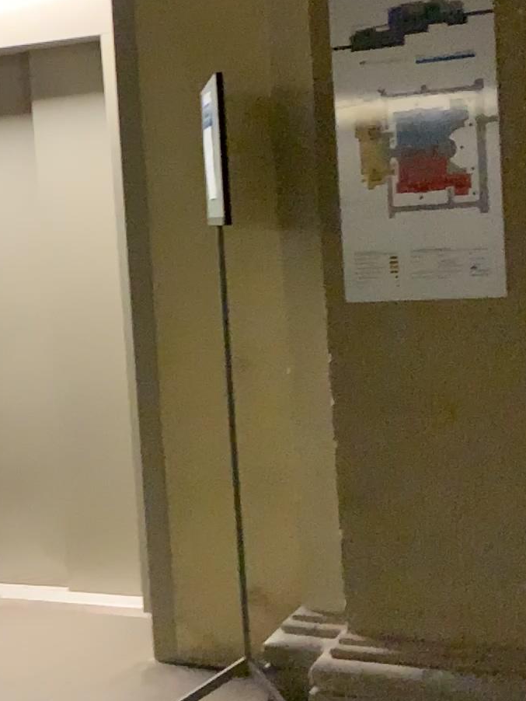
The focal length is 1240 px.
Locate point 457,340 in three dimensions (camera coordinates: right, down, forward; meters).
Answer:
(0.51, -0.03, 3.32)

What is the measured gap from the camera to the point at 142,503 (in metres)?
4.02

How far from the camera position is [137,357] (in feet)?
12.9

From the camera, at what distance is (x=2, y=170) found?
15.6ft

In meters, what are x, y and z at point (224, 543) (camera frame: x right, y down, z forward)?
(-0.13, 0.61, 3.97)

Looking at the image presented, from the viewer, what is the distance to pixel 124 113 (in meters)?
3.89

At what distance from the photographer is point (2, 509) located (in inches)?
194

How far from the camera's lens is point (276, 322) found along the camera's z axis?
12.5 ft

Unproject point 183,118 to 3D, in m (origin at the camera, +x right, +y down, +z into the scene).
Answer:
(-0.25, -0.72, 3.81)

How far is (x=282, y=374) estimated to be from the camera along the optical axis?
3.81 metres

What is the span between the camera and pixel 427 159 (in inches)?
128

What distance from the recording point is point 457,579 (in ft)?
11.2
